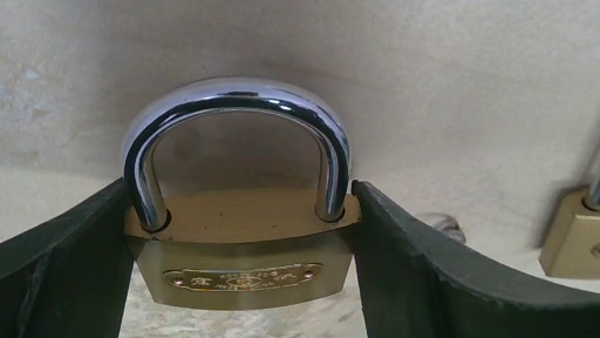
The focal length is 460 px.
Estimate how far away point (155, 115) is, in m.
0.101
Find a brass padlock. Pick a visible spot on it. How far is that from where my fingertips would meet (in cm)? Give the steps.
Where the fingertips would meet: pixel (245, 188), depth ~ 14.8 cm
Brass padlock: pixel (233, 249), depth ~ 11.9 cm
Forward = object depth - fingertip depth = 11.9 - 14.8 = -2.9 cm
Right of the fingertips ~ -0.2 cm
Down from the fingertips ~ 1.1 cm
Distance = sqrt(forward**2 + right**2 + down**2) = sqrt((-2.9)**2 + (-0.2)**2 + 1.1**2) = 3.1 cm
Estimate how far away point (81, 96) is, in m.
0.129
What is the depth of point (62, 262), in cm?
8.6
